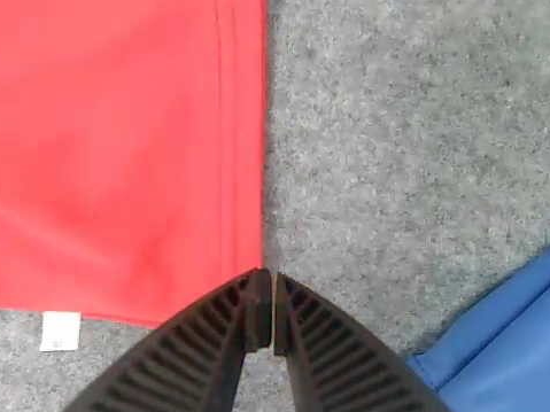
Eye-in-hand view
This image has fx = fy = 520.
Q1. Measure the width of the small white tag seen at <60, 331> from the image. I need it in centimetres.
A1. 1.6 centimetres.

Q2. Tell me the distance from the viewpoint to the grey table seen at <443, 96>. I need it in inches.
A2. 9.1 inches.

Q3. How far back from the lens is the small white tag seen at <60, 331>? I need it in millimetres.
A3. 231 millimetres.

